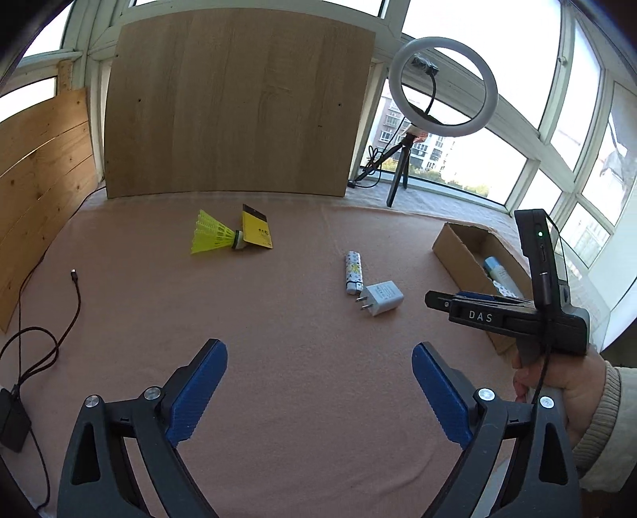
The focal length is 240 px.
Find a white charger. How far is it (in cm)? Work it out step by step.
Pixel: (381, 297)
Opposite edges: (374, 284), (384, 311)
Apparent span = √((384 - 374)² + (311 - 284)²) = 29 px
Physical span ≈ 3.7 cm
Distance from the camera = focal length × physical span / apparent span = 240 × 3.7 / 29 = 30.6 cm
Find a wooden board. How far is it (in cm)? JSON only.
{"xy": [222, 99], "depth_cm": 35.0}
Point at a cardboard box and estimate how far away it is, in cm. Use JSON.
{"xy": [463, 247], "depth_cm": 36.6}
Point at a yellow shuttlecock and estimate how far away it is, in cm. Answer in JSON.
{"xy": [213, 234], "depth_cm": 29.8}
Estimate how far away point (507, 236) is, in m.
0.677
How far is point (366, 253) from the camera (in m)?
0.394
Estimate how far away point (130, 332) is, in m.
0.205
